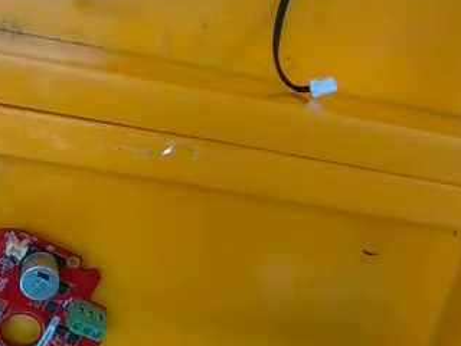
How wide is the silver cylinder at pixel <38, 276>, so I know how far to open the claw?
About 1.5 centimetres across.
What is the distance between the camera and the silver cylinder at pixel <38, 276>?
Around 23.3 centimetres.
